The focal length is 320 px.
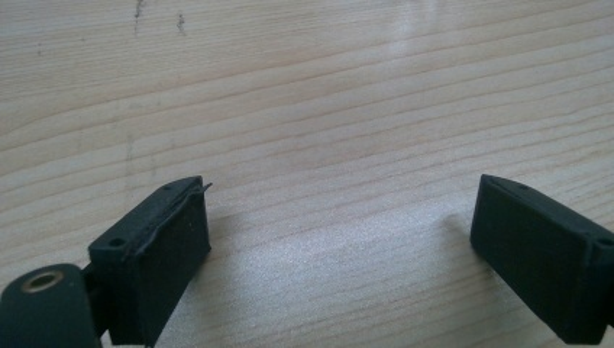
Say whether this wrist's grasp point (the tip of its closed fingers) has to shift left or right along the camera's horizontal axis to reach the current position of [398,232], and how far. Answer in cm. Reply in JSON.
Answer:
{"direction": "right", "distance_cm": 2.1}

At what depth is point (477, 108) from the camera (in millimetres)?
128

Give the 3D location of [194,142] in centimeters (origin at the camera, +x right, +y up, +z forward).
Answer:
(-4.4, 1.2, 12.2)

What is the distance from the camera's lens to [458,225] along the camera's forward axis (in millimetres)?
106

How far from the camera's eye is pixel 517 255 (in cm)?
7.5

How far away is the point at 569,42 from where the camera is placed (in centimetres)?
14.4

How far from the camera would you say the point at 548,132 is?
12.2cm

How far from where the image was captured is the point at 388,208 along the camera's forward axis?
0.109 m

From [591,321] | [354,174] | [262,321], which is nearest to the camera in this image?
[591,321]

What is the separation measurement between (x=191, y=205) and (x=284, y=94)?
69 millimetres

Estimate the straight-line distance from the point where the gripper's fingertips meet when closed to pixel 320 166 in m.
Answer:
0.012

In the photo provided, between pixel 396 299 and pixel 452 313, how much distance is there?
17mm

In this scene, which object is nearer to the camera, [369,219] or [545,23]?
[369,219]

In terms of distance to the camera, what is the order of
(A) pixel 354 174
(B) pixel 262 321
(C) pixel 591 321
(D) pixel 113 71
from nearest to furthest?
(C) pixel 591 321 → (B) pixel 262 321 → (A) pixel 354 174 → (D) pixel 113 71

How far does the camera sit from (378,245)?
103mm

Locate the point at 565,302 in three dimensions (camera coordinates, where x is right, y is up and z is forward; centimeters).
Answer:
(5.2, -2.6, 6.3)

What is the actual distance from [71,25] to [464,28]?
0.624 feet

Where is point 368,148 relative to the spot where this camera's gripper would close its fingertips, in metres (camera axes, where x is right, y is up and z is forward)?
(0.014, 0.017, 0.006)

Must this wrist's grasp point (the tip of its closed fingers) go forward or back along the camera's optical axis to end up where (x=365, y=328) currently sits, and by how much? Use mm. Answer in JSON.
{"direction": "back", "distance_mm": 21}

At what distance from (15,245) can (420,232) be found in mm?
135

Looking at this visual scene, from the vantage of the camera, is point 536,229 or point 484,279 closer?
point 536,229

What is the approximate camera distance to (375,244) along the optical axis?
10.4cm

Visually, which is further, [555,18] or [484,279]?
[555,18]

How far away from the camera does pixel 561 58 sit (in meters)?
0.139

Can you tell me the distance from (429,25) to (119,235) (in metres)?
0.155

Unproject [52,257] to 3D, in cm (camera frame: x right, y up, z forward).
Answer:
(-8.4, -2.7, 10.3)
